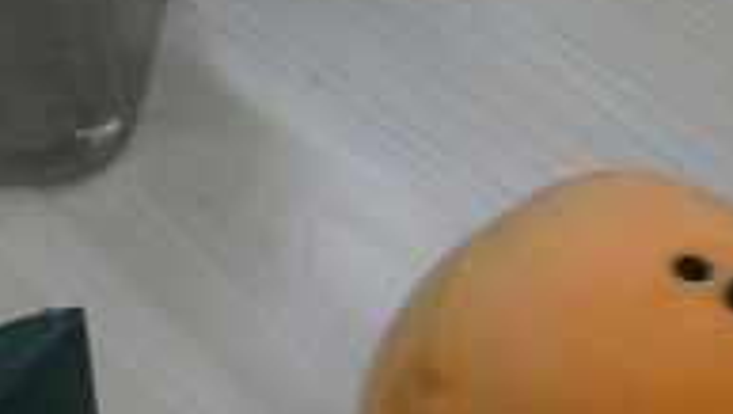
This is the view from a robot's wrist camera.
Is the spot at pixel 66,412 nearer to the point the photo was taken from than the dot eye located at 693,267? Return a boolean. True
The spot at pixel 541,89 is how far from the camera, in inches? Its depth is about 11.5 in.
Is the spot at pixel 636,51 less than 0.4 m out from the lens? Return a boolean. True
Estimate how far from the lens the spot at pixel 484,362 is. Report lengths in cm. Maybe 13.3 cm.
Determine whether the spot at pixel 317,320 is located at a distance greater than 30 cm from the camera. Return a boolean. False
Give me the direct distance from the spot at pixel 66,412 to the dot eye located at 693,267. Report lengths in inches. I'd say 3.8 in.
